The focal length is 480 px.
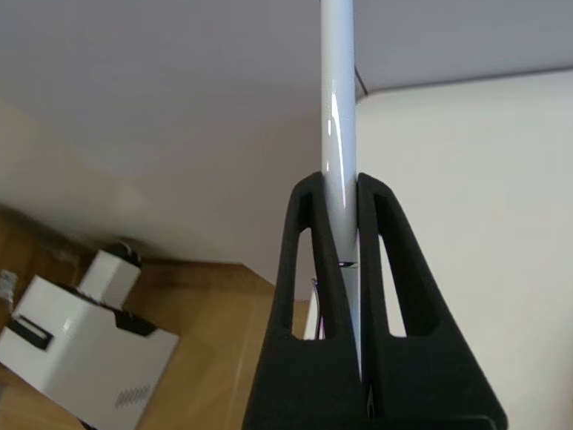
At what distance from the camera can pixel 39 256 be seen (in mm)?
1294

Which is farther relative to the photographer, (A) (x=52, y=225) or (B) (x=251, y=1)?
(A) (x=52, y=225)

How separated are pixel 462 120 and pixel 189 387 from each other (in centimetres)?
107.7

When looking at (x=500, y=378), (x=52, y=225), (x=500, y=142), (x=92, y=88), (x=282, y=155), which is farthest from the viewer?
(x=52, y=225)

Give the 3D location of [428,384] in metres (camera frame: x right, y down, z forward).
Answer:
(0.022, 0.027, 0.074)

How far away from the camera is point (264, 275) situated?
3.715 ft

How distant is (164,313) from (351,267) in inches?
52.83

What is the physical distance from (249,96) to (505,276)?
28.6 centimetres

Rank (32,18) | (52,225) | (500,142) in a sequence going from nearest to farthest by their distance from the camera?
(500,142) < (32,18) < (52,225)

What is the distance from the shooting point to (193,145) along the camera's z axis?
0.58 m

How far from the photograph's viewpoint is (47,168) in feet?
2.93

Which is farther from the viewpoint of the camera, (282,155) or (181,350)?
(181,350)

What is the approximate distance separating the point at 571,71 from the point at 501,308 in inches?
7.47

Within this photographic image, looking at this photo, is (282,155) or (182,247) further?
(182,247)

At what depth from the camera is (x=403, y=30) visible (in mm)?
346

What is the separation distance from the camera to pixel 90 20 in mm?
407

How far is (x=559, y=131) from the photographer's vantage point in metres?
0.33

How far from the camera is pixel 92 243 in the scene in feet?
4.57

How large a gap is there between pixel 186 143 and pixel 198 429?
84.6 cm

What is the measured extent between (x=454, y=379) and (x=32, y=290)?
1.25 m

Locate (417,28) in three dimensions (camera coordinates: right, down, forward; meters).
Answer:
(0.096, -0.136, 0.341)

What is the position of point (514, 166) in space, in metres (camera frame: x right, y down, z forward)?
(0.162, -0.035, 0.331)

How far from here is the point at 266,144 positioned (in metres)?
0.55
